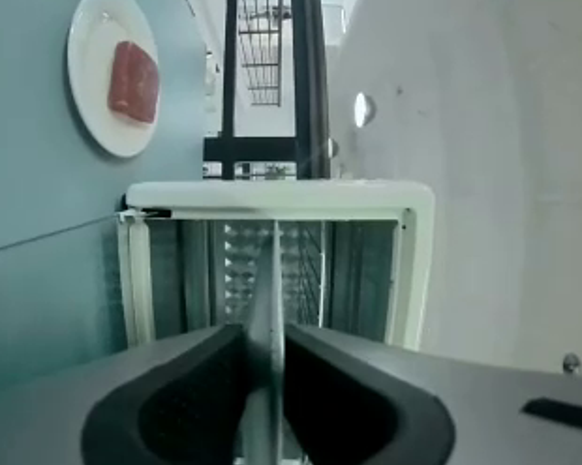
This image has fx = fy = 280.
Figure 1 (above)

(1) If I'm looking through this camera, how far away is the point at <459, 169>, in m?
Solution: about 3.47 m
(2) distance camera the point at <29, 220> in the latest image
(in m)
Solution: about 0.13 m
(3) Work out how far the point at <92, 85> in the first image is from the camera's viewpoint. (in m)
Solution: about 0.16 m
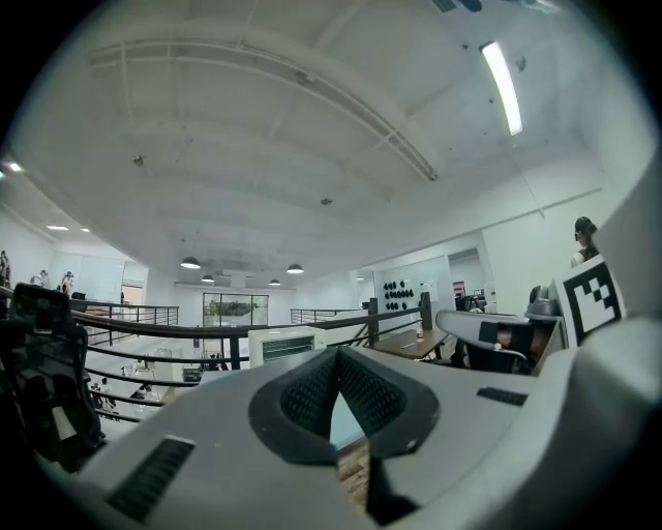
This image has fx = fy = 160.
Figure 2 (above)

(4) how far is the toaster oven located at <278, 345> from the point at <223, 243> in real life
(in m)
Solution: about 4.99 m
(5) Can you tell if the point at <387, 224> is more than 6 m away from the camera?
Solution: nope
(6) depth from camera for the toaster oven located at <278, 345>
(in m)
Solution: about 0.76 m
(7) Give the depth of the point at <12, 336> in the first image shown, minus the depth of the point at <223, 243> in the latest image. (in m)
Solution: -4.26 m
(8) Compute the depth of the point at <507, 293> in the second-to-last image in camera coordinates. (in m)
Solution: about 2.88 m
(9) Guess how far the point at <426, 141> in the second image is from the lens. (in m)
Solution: about 1.76 m
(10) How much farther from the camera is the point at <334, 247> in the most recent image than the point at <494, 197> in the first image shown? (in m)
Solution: 1.80 m
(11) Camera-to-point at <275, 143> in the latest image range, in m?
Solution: about 2.01 m
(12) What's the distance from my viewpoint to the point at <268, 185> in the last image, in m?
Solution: about 2.86 m
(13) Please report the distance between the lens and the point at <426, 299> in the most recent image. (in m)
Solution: about 2.67 m
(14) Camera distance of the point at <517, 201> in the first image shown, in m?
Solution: about 2.68 m
